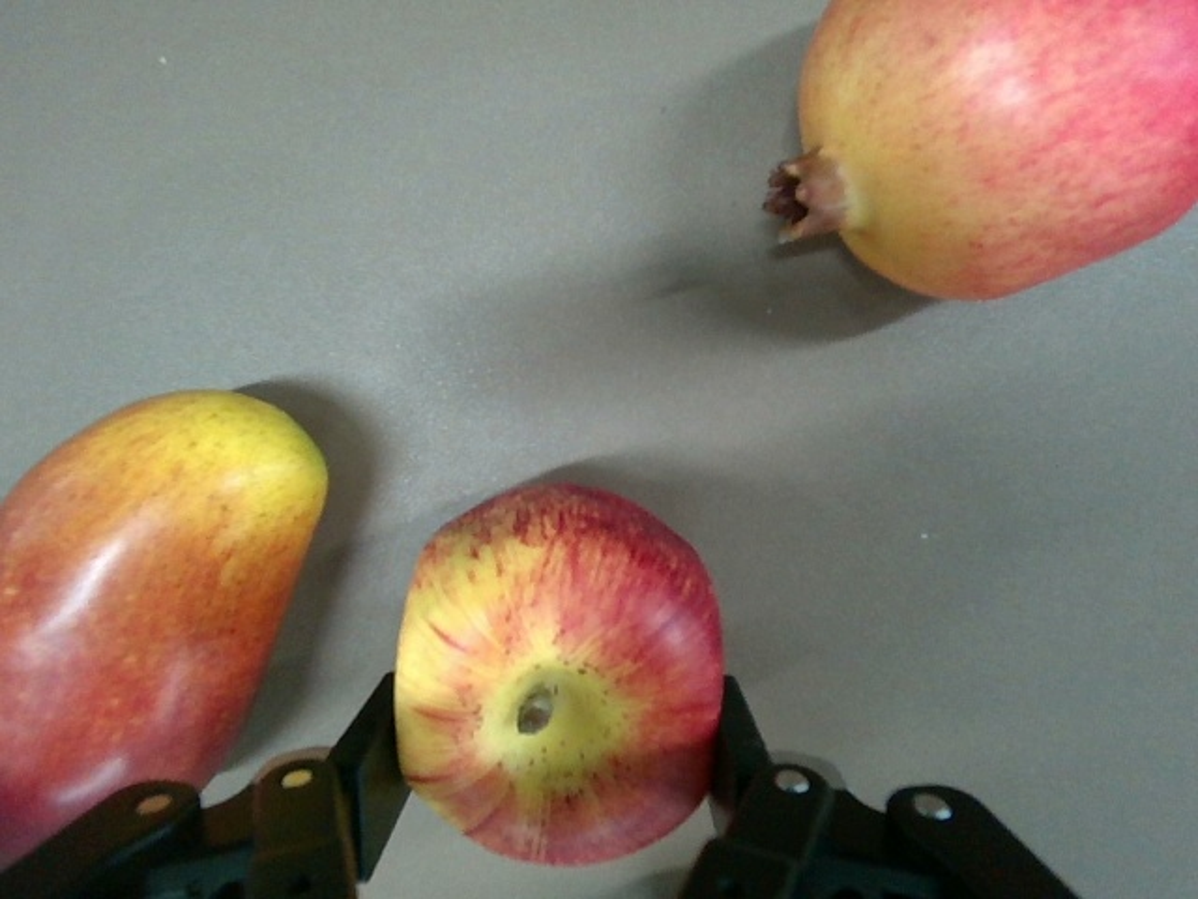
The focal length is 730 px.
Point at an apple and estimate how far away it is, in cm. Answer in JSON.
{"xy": [558, 656], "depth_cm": 12.6}
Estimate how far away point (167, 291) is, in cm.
18.3
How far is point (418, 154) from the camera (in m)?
0.179
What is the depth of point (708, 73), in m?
0.173
